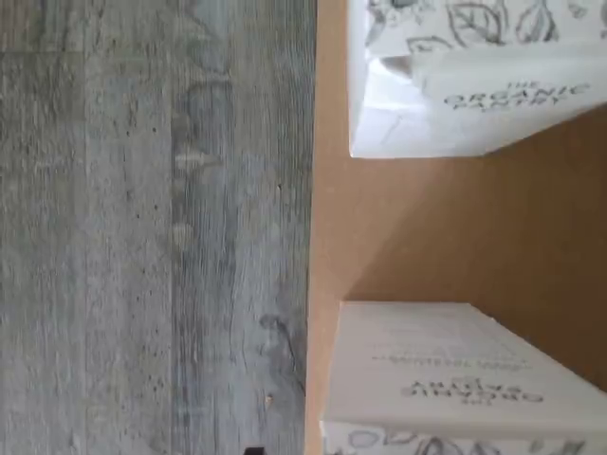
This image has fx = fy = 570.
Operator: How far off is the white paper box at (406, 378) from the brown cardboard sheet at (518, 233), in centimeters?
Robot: About 17.2 centimetres
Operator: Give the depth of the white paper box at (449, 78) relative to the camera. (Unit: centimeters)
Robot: About 11.2 centimetres
